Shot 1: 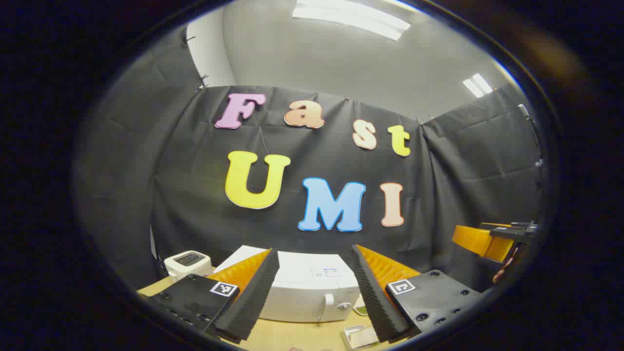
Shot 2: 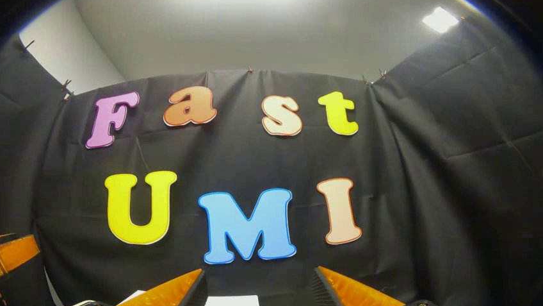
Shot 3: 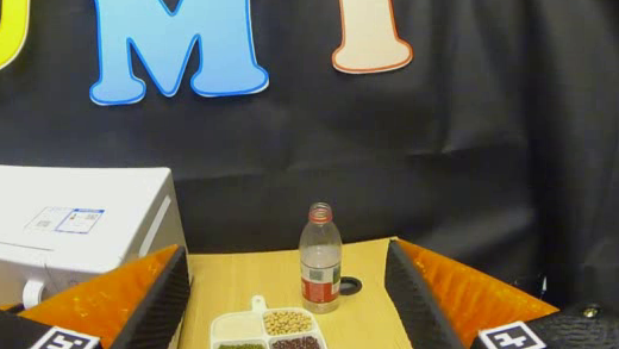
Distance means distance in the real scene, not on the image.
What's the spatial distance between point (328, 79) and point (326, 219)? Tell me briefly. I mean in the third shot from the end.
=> About 220.1 centimetres.
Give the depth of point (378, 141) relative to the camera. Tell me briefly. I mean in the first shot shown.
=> Maybe 101.2 centimetres.
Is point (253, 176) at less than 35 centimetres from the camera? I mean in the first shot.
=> No
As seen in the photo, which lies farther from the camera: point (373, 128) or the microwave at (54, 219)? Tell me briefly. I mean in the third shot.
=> Point (373, 128), it's more distant.
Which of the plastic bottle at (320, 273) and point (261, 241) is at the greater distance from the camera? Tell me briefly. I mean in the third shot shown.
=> Point (261, 241) is further away.
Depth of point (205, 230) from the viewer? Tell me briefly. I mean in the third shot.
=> Somewhere near 72.4 centimetres.
